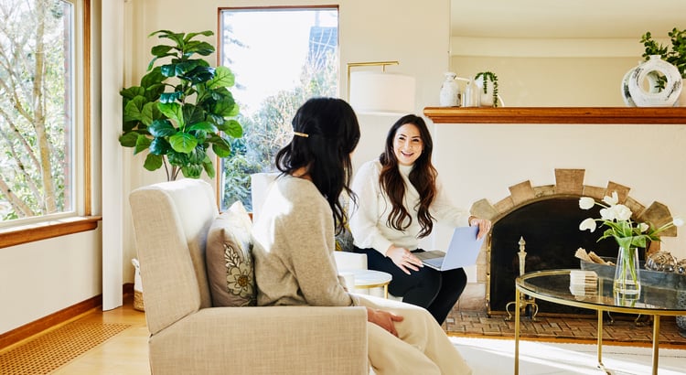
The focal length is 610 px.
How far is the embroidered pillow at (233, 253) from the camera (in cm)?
179.1
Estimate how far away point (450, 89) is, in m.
4.141
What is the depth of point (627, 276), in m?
2.576
